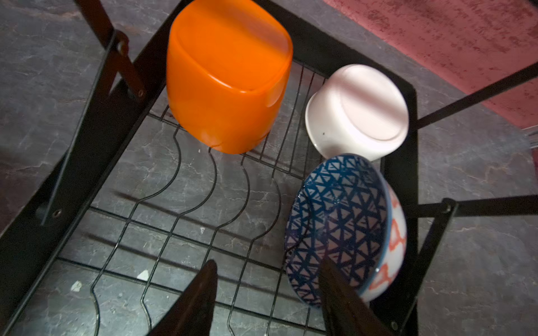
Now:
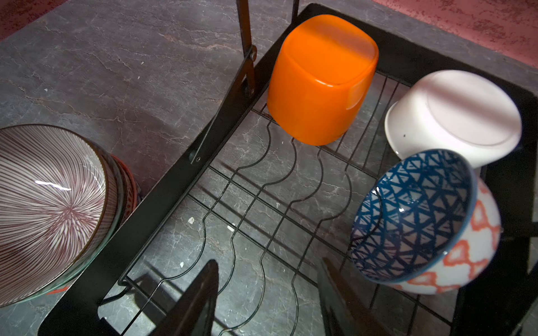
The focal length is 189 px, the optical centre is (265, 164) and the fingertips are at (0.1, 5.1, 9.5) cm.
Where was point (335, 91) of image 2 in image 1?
[249, 97]
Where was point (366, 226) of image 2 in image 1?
[297, 231]
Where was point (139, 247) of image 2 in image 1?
out of view
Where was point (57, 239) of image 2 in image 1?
out of view
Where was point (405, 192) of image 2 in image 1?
[328, 191]
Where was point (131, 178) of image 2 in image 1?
out of view
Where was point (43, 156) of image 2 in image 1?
out of view
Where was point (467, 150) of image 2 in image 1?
[373, 146]
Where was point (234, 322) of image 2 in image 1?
out of view
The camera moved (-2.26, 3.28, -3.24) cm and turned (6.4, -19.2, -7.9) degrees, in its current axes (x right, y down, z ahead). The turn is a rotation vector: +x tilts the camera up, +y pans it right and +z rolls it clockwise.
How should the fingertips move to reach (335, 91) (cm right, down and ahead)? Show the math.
Match in image 1: (249, 97)
Lens distortion: small
Corrected for the turn = (249, 97) rotated by (-6.4, 19.2, 7.9) degrees = (321, 121)
Parallax in y = 121 - 91 = 30 px
Pixels from centre = 121 - 164 = -43 px
Depth = (focal length · move down - pixels from centre · move ahead) / parallax = (189 · 3.28 - (-43) · (-3.24)) / 30 = (619.92 - 139.32) / 30 = 480.6 / 30 = 16.0 cm
Right of the camera ≈ 5.9 cm
Down from the camera ≈ -5.8 cm
Offset = (right, down, depth) - fingertips = (5.9, -5.8, 16.0) - (0.1, 5.1, 9.5) = (5.8, -10.9, 6.5) cm
Would closing now pinch that exact spot? no
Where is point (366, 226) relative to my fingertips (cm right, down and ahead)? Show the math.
Match in image 1: (297, 231)
Lens distortion: small
Corrected for the turn = (297, 231) rotated by (-6.4, 19.2, 7.9) degrees = (359, 275)
Parallax in y = 275 - 226 = 49 px
Pixels from centre = 275 - 164 = 111 px
Depth = (focal length · move down - pixels from centre · move ahead) / parallax = (189 · 3.28 - 111 · (-3.24)) / 49 = (619.92 - (-359.64)) / 49 = 979.56 / 49 = 20.0 cm
Right of the camera ≈ 10.6 cm
Down from the camera ≈ 6.2 cm
Offset = (right, down, depth) - fingertips = (10.6, 6.2, 20.0) - (0.1, 5.1, 9.5) = (10.5, 1.1, 10.5) cm
Would closing now pinch that exact spot? no
